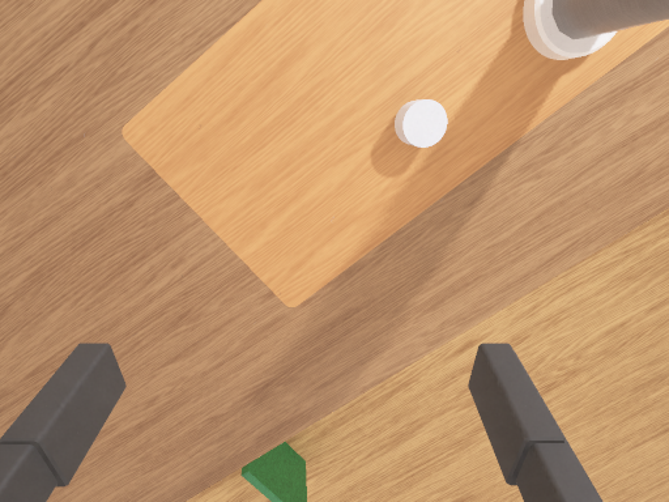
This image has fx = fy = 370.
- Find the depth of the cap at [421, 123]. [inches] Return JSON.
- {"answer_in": 13.1}
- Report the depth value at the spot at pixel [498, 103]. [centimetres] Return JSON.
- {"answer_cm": 36.2}
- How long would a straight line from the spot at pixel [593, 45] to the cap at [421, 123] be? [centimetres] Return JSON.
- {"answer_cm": 17.1}
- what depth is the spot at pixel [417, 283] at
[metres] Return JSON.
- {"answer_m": 0.421}
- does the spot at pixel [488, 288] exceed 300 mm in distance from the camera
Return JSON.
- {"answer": true}
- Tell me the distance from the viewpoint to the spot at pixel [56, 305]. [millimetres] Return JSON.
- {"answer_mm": 385}
